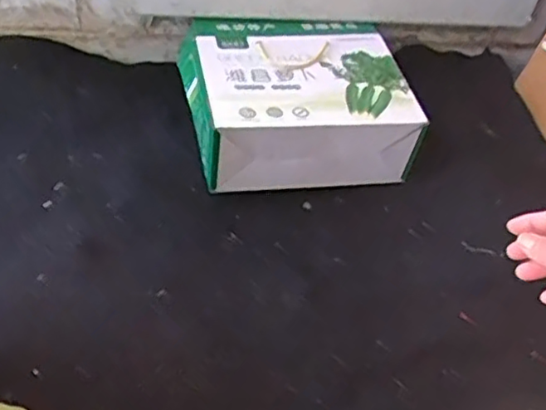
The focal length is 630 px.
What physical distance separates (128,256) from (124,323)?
0.110 metres

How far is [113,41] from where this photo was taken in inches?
49.27

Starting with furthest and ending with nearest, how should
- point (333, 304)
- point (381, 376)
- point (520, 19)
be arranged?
point (520, 19) > point (333, 304) > point (381, 376)

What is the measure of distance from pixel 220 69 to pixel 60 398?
1.880 ft

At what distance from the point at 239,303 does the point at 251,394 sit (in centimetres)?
14.7

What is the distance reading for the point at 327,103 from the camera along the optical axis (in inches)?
41.04

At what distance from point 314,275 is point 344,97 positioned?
0.301 m

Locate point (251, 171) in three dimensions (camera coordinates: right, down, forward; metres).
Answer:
(-0.035, -0.055, 1.041)

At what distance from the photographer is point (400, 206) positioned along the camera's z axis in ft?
3.652

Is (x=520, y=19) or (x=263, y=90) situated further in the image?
(x=520, y=19)

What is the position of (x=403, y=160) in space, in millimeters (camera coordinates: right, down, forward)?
(224, -76, 1081)

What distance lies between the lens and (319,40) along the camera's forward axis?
3.857 feet

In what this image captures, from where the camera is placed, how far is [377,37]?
1201 millimetres

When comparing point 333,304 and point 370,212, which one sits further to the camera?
point 370,212

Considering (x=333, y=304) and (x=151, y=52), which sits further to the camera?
(x=151, y=52)

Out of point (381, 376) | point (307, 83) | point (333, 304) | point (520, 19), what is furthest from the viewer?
point (520, 19)

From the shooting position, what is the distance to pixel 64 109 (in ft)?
4.074

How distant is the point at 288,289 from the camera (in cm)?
99.0

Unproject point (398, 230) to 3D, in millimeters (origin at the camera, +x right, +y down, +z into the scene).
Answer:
(213, 43, 1073)

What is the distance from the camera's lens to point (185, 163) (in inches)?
43.93

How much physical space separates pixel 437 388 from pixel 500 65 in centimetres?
64.1

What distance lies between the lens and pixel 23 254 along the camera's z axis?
968 millimetres

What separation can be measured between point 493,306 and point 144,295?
533 mm
